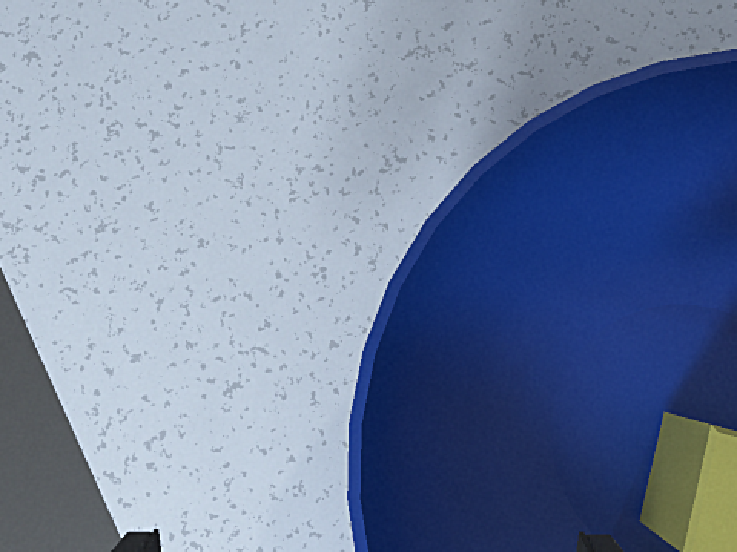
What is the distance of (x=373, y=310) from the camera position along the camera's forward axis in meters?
0.21

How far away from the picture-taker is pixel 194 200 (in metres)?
0.22

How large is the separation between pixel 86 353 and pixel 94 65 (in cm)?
9.7

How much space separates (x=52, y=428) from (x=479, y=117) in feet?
0.56

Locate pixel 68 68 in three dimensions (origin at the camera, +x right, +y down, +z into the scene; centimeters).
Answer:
(-10.2, -7.1, 22.3)

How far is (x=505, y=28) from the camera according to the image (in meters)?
0.22

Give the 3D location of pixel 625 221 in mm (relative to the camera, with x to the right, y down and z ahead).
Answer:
(76, -16, 193)

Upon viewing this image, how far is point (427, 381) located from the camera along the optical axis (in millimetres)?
179

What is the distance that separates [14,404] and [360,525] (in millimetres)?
131

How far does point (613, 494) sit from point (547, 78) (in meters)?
0.13

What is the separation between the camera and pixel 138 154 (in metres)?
0.22

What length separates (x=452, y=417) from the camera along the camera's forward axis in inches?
7.35

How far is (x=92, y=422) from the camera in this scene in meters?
0.21

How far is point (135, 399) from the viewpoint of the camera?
211 millimetres

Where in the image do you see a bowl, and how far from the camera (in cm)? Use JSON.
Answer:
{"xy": [621, 308], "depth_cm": 20.1}
